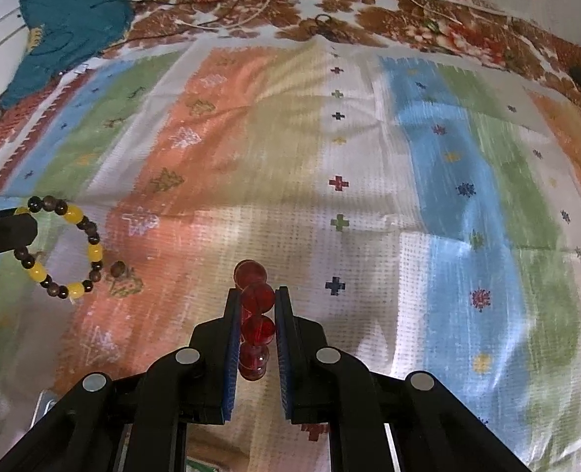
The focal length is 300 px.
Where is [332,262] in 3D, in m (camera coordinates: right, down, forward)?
(0.035, 0.022, 0.256)

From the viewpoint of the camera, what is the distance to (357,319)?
228 millimetres

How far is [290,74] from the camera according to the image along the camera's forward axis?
16.34 inches

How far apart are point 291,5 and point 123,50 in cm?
42.4

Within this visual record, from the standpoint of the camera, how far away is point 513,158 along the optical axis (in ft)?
1.079

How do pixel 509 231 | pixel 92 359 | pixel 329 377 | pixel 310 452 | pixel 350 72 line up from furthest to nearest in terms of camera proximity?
pixel 350 72 > pixel 509 231 > pixel 92 359 > pixel 310 452 > pixel 329 377

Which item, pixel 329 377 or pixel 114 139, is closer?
pixel 329 377

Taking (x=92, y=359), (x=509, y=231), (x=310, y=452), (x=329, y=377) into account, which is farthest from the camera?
(x=509, y=231)

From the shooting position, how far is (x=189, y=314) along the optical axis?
23.7 centimetres

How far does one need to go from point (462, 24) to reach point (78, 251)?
2.888ft

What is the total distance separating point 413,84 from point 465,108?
0.299 ft

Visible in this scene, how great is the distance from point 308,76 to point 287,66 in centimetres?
4.6

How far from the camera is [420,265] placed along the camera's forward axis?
0.245 meters

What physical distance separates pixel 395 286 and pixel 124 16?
933mm

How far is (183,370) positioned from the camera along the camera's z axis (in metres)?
0.070

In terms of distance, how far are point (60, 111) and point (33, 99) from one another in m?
0.209

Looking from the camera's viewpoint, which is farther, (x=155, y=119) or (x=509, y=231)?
(x=155, y=119)

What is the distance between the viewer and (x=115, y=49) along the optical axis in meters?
0.565

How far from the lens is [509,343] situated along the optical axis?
0.208 meters

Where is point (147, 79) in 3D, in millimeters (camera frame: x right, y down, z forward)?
(-248, -278, 442)

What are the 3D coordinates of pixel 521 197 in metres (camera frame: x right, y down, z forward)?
(0.286, -0.043, 0.292)

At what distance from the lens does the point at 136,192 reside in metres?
0.309

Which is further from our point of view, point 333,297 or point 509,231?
point 509,231
